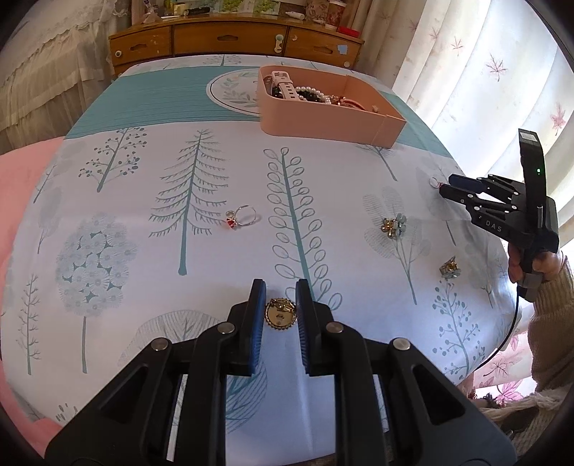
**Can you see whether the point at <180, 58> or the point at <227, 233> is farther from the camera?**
The point at <180, 58>

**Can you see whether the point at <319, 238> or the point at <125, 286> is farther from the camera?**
The point at <319, 238>

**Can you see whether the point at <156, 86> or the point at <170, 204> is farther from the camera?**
The point at <156, 86>

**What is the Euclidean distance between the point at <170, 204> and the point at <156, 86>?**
About 296 mm

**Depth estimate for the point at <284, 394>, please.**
About 113 mm

